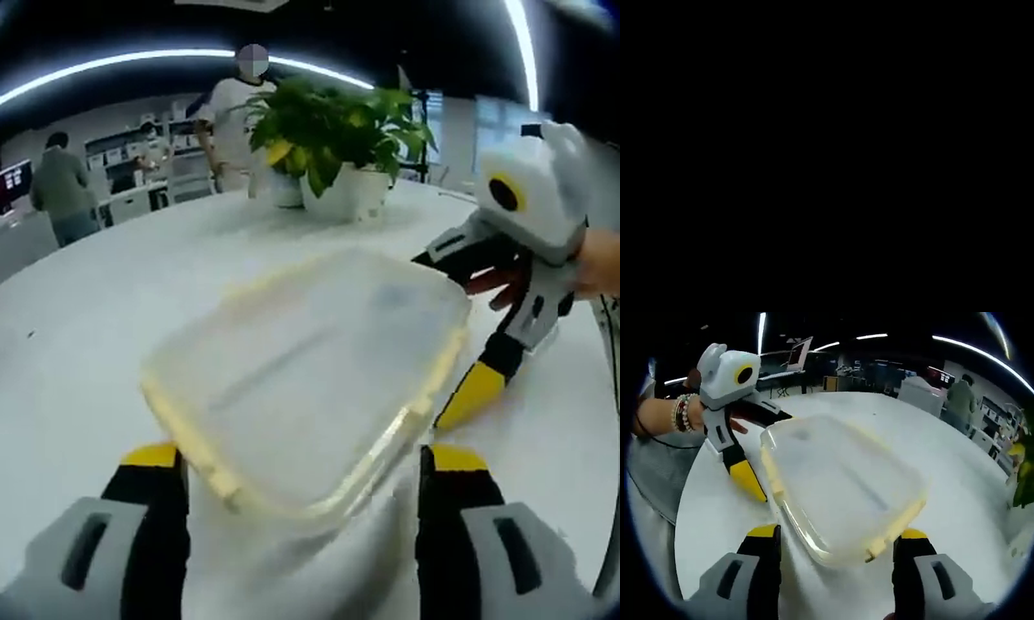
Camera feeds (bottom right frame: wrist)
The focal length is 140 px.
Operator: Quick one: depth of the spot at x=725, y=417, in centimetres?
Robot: 12 centimetres
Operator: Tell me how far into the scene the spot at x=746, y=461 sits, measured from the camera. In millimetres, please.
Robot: 124 millimetres
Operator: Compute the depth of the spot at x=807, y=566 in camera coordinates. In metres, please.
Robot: 0.10 metres
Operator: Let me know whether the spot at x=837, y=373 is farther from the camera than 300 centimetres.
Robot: yes
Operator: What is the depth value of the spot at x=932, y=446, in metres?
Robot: 0.32 metres
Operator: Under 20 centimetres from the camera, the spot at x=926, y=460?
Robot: no
